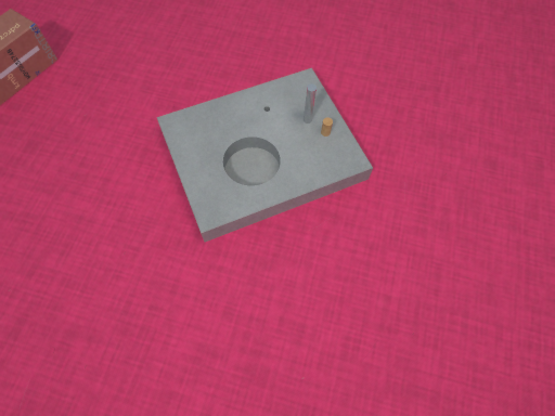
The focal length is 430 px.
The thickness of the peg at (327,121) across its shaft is 0.006 metres.
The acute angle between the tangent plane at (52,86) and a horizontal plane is 0°.
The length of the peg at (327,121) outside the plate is 0.011 metres.
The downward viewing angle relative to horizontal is 64°.
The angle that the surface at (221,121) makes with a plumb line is 90°.
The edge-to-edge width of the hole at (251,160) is 0.035 metres.
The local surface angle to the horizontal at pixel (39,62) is 90°.
